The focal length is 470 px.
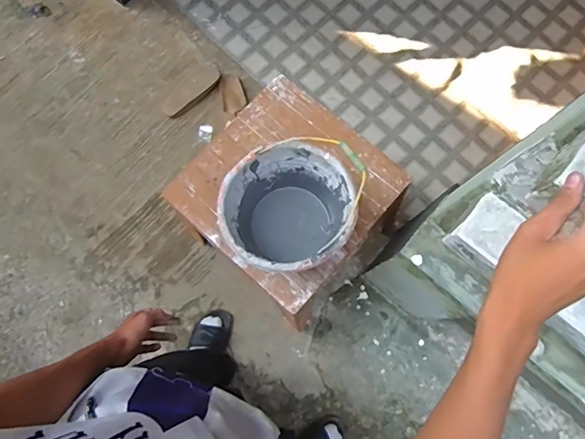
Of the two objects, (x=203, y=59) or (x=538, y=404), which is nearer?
(x=538, y=404)

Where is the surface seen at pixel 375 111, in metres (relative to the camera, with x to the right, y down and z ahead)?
(0.304, -0.394, 1.721)

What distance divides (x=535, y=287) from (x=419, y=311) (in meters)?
1.154

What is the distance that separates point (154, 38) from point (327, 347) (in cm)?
129.0

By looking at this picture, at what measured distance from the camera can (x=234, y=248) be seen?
0.950 metres

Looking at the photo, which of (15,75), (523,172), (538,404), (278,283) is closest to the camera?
(523,172)

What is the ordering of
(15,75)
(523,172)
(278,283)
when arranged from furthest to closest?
(15,75)
(278,283)
(523,172)

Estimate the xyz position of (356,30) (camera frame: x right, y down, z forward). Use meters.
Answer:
(0.243, -0.724, 1.793)

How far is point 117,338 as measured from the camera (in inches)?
28.71

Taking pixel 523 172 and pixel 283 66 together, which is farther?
pixel 283 66

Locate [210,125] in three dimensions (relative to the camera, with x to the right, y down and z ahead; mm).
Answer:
(-296, -339, 1696)

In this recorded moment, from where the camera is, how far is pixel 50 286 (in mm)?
1562

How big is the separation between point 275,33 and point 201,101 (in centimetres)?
39.5

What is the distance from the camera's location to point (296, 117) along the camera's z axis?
1.243 m

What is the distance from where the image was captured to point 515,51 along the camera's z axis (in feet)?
5.870

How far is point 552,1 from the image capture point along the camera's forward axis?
6.060ft

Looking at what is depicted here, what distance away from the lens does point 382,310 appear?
1.522 meters

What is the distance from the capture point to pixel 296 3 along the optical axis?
182.2cm

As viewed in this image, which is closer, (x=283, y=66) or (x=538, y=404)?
(x=538, y=404)

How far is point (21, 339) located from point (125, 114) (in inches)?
32.65

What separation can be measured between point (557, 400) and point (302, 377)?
773 millimetres

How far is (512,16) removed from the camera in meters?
1.832

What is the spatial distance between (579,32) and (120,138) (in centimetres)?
177.6
